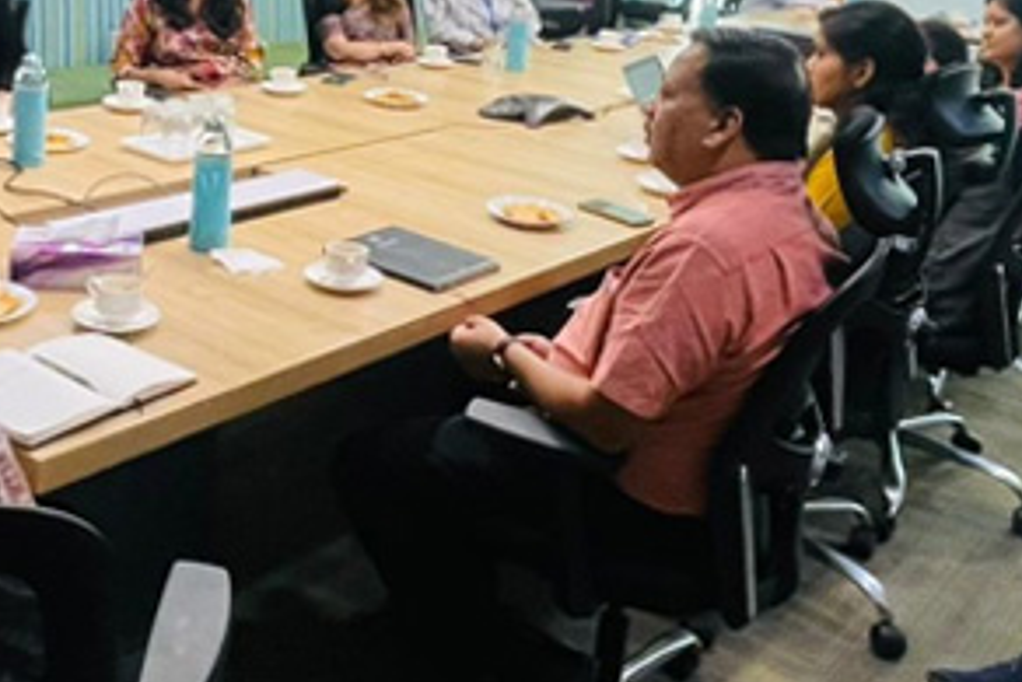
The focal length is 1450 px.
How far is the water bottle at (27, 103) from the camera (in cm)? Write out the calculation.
Edges: (31, 52), (28, 169)
Physical span ≈ 24.2 cm
Span in the image = √((31 - 28)² + (169 - 52)²) = 117 px
Distance from the camera = focal length × physical span / span in the image = 1450 × 24.2 / 117 = 299.9 cm
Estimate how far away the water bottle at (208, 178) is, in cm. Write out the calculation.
Edges: (217, 116), (208, 254)
Physical span ≈ 24.1 cm
Span in the image = √((217 - 208)² + (254 - 116)²) = 138 px
Distance from the camera = focal length × physical span / span in the image = 1450 × 24.1 / 138 = 253.2 cm
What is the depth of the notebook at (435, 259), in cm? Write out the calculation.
Edges: (360, 235), (486, 276)
Physical span ≈ 23.2 cm
Span in the image = √((486 - 360)² + (276 - 235)²) = 133 px
Distance from the camera = focal length × physical span / span in the image = 1450 × 23.2 / 133 = 252.9 cm
